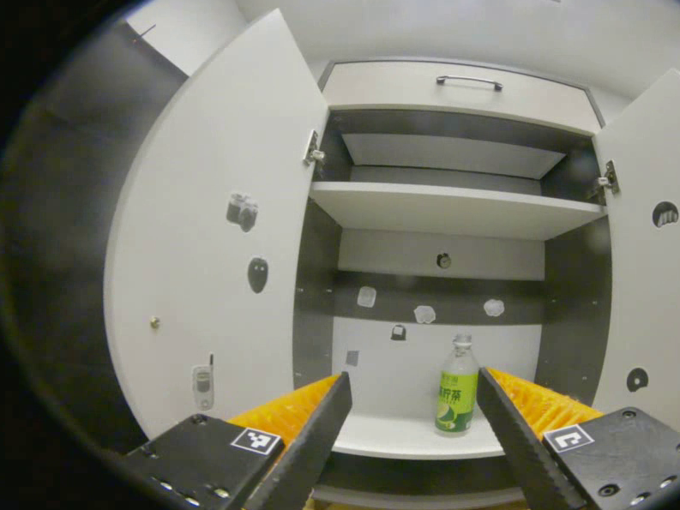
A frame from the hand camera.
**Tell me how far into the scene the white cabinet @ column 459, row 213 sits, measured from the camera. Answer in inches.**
16.4 in.

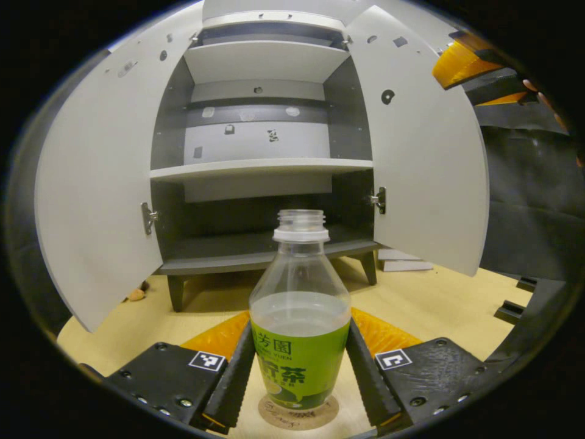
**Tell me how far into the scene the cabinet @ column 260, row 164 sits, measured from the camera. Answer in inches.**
12.7 in.

